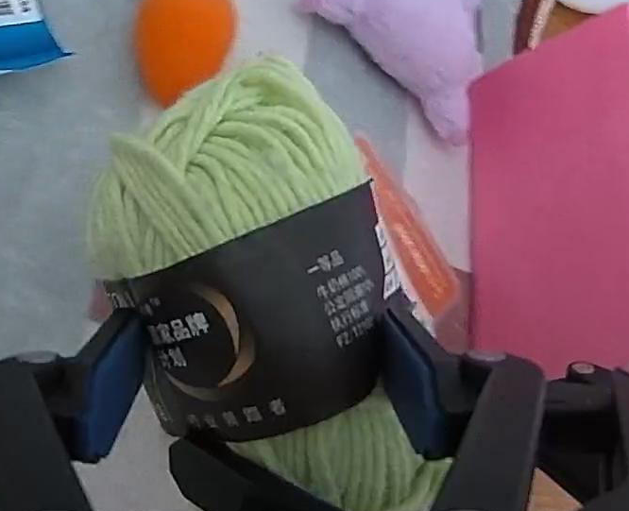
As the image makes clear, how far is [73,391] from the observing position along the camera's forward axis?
10.7cm

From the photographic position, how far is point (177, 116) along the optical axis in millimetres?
148

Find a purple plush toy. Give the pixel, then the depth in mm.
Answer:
(415,24), 317 mm

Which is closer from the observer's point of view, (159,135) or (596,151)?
(159,135)

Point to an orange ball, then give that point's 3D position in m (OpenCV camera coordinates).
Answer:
(183,38), at (-0.048, -0.079, 0.246)

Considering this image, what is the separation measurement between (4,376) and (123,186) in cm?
5.9

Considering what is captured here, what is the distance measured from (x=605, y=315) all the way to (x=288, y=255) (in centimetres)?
20.0

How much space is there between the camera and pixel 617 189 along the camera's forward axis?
29.0 cm

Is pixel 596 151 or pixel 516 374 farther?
pixel 596 151

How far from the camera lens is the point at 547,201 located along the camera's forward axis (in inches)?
12.77

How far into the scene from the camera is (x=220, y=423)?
14.5 cm

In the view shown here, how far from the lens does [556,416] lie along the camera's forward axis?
0.10 m

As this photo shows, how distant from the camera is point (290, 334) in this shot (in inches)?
5.44

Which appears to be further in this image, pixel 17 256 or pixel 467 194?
pixel 467 194

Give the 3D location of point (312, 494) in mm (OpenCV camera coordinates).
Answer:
(0, 51, 145)

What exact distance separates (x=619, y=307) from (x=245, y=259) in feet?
0.67

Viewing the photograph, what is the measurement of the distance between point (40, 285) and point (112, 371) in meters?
0.12

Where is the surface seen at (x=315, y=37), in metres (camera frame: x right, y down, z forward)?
(0.001, -0.103, 0.323)

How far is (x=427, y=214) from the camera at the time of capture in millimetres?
344

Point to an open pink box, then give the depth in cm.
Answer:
[561, 222], 31.6 cm
